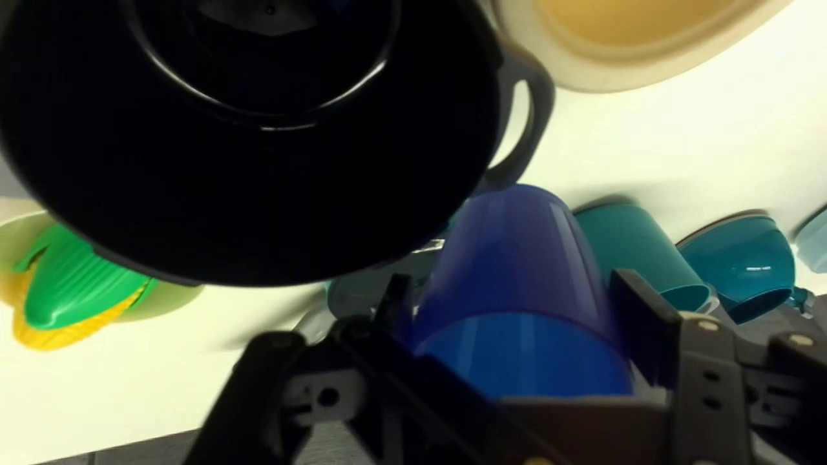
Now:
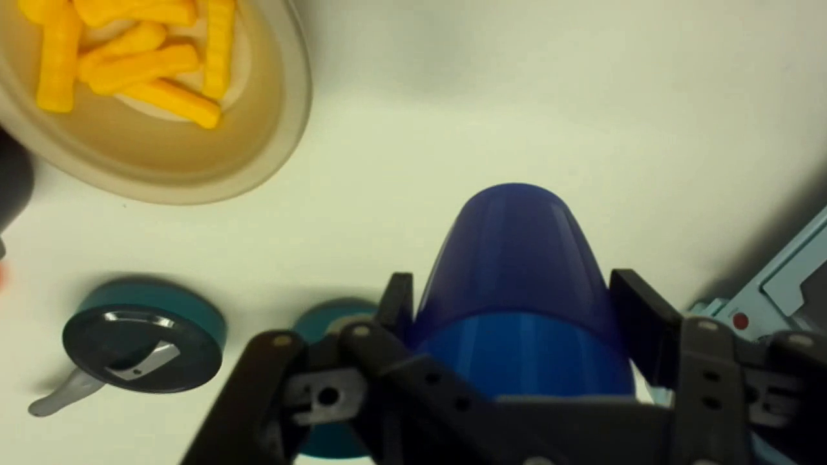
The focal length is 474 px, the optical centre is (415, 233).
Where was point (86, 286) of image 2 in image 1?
hidden
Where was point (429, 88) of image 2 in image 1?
out of view
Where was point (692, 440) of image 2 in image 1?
on the gripper
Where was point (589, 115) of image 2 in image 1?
out of view
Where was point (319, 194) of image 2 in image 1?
[675, 81]
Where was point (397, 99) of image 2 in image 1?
out of view
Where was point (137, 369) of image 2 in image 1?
hidden
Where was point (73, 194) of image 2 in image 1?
hidden
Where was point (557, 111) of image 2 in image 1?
out of view
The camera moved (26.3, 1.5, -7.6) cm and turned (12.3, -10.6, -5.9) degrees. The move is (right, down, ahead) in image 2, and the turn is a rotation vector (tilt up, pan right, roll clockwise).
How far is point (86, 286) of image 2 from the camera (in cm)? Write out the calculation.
Same point in image 1: hidden, so can't triangulate
Depth by eye ~ 35.7 cm
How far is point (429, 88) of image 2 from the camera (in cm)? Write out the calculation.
Same point in image 1: out of view, so can't triangulate
Depth by eye ~ 27.7 cm
